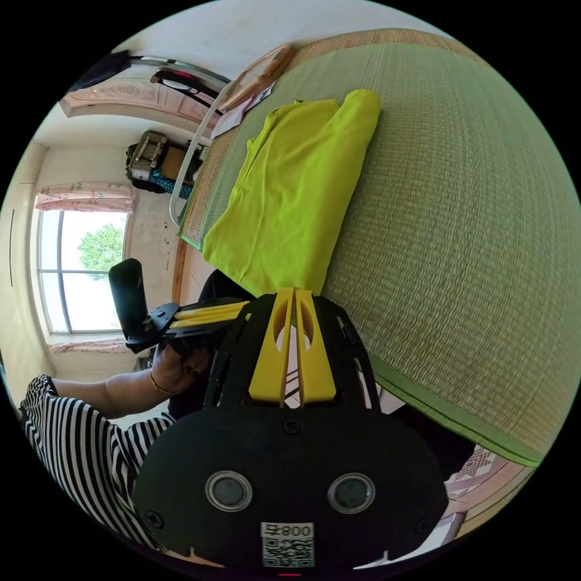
Q: What's the camera depth reading for point column 227, row 209?
a: 14.4 inches
b: 6.7 inches
A: a
Q: Seen from the camera, which is farther off, point column 385, row 228 or point column 201, row 229?
a: point column 385, row 228
b: point column 201, row 229
A: b
Q: What's the depth of point column 250, row 166 in this frame?
a: 12.8 inches
b: 47.7 inches
c: 6.6 inches
d: 24.7 inches
A: a
Q: Estimate the distance that separates point column 149, row 222 and point column 385, row 228.
a: 141.7 inches
b: 308.3 inches
A: a
Q: distance from camera to point column 164, row 224?
a: 158.5 inches
b: 428.6 inches
c: 96.4 inches
d: 260.6 inches
A: c
